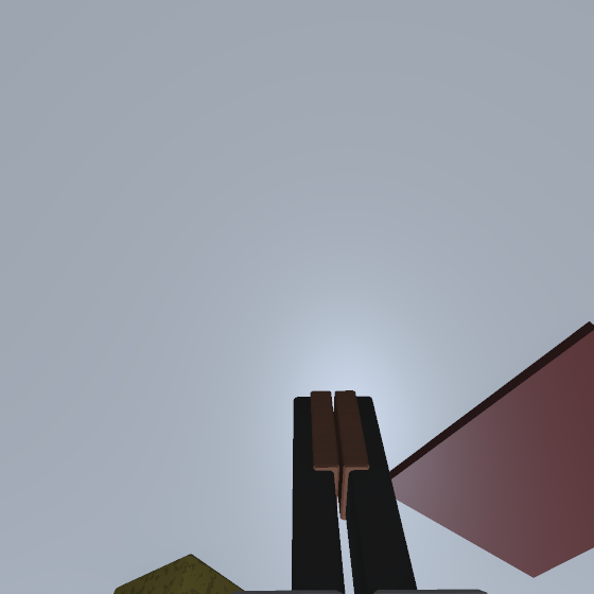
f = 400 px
Prompt: How far does pixel x=263, y=564 lie from the point of view of this shot?
Response: 201 mm

Prompt: Which one is less deep in the scene, the tile located at x=517, y=465 or pixel x=250, y=55?
Response: pixel x=250, y=55

Prompt: What's the camera's distance to pixel x=154, y=74?
Response: 101 mm

Prompt: I want to know how far pixel x=118, y=228 is from the camera.
Response: 121 mm

